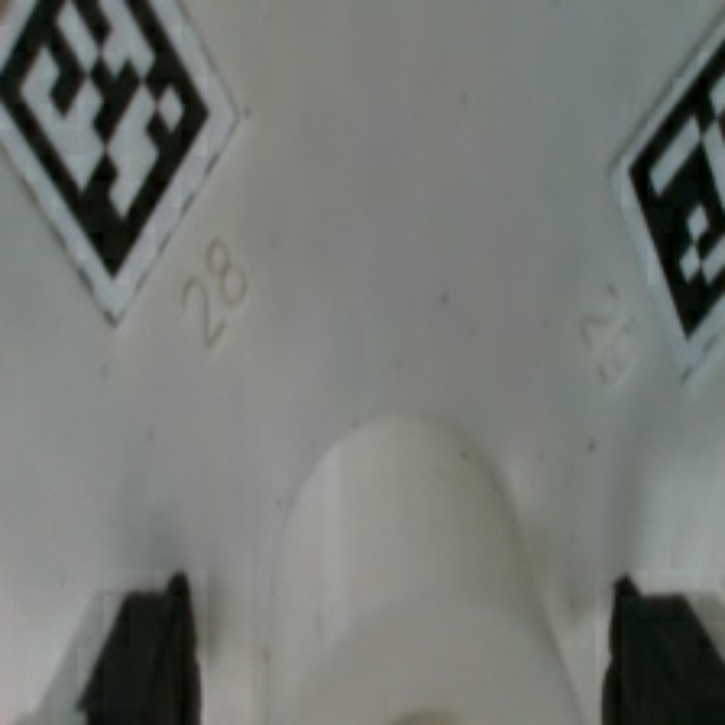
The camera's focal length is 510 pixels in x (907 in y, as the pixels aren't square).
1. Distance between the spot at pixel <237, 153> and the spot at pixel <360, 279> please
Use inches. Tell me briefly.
Around 0.8 inches.
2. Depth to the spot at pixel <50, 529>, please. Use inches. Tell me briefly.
Close to 3.2 inches.
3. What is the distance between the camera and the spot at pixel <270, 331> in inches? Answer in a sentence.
The depth is 3.1 inches.
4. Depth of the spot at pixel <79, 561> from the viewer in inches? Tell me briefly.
Maybe 3.3 inches.
